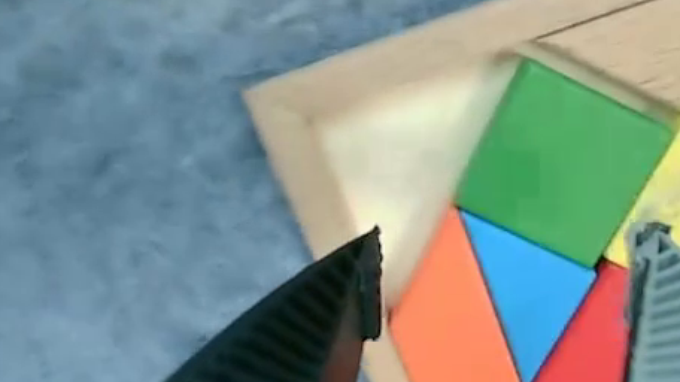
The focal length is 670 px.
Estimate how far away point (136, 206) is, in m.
0.160
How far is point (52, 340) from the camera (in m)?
0.171
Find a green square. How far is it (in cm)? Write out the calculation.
Position in the image: (564, 158)
Opposite edges: (527, 238), (598, 93)
Size in pixels = √((598 - 527)² + (238 - 93)²) = 161 px
Physical size ≈ 3.5 cm
Depth = focal length · physical size / size in pixels = 670 · 3.5 / 161 = 14.6 cm
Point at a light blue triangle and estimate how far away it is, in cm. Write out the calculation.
Position in the image: (537, 288)
Opposite edges: (492, 299), (582, 266)
Size in pixels = √((582 - 492)² + (299 - 266)²) = 96 px
Physical size ≈ 2.1 cm
Depth = focal length · physical size / size in pixels = 670 · 2.1 / 96 = 14.7 cm
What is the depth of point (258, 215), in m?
0.159
